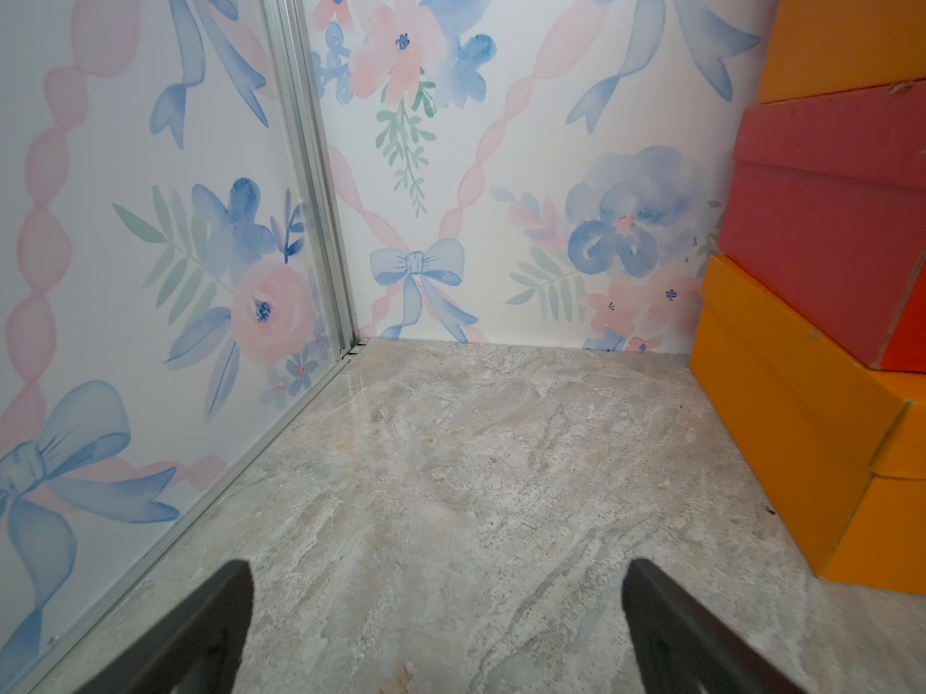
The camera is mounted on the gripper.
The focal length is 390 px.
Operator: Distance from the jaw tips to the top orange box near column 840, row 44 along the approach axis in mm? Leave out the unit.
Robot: 217
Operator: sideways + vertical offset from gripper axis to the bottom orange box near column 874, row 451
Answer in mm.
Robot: 209 right; 36 down
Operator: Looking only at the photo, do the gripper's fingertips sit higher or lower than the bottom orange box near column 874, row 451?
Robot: lower
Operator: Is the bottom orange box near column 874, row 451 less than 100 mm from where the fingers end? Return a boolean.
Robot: false
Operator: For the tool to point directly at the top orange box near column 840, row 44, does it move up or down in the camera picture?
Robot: up
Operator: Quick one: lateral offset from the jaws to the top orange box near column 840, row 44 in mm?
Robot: 233 right
